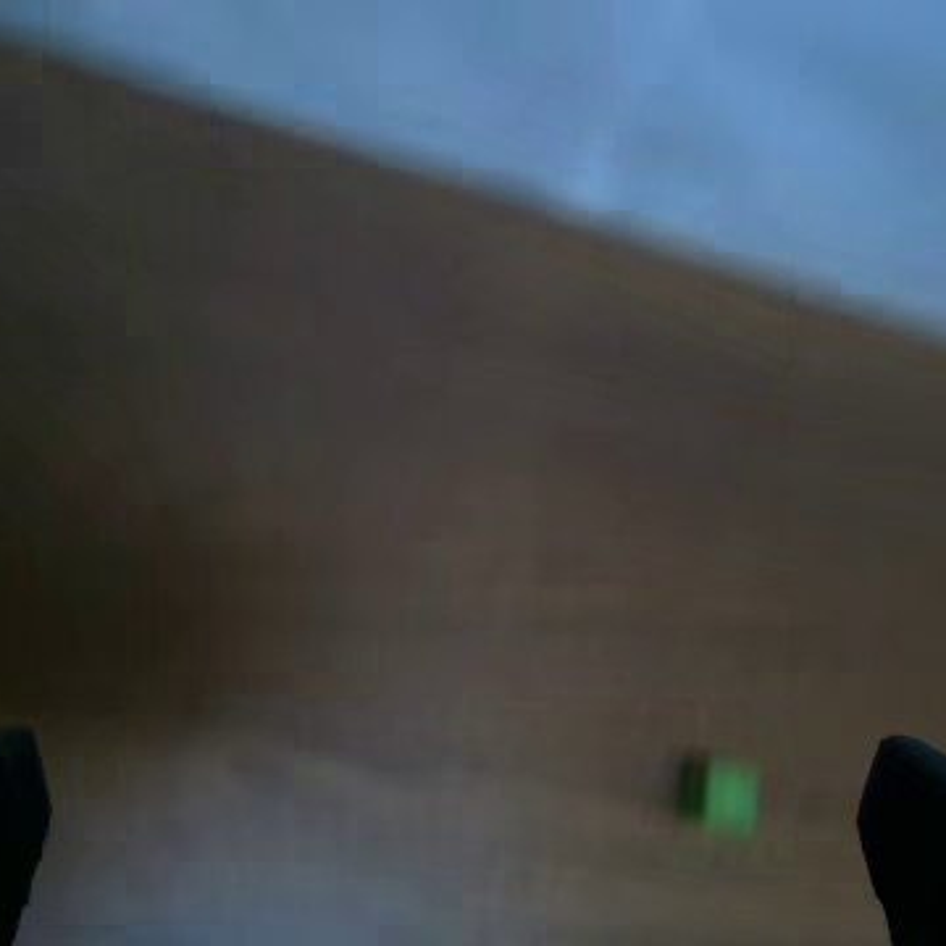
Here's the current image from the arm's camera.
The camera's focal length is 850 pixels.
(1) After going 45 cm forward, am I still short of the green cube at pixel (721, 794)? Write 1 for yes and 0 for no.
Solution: 0
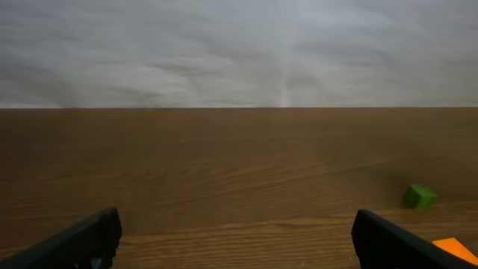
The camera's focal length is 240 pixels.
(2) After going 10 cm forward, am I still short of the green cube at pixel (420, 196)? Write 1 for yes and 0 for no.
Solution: 1
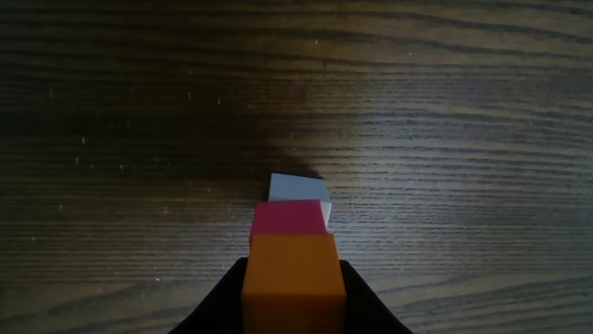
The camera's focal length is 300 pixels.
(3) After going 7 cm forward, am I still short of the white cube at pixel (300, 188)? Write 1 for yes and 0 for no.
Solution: 0
